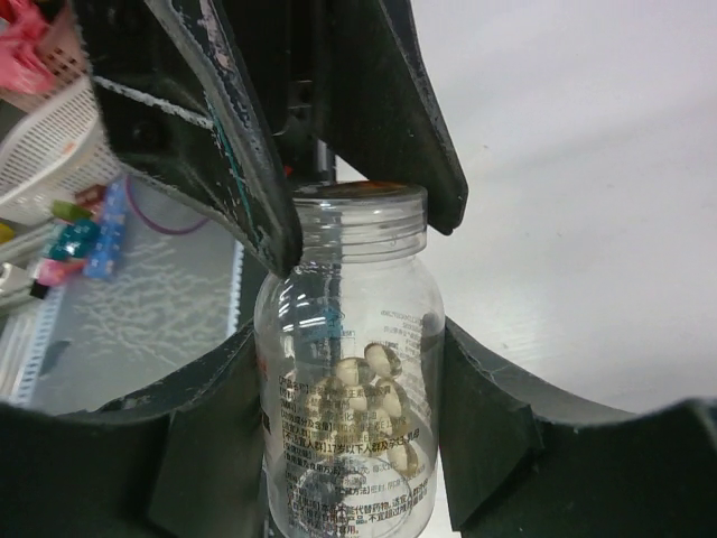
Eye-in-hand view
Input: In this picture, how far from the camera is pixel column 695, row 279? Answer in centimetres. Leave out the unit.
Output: 32.2
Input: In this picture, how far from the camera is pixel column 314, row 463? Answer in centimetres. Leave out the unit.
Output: 10.0
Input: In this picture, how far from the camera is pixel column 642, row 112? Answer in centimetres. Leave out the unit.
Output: 39.7
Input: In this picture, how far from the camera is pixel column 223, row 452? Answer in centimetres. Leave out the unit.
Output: 8.6
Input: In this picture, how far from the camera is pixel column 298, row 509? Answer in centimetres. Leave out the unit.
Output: 10.4
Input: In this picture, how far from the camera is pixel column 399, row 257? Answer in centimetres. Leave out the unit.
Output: 10.1
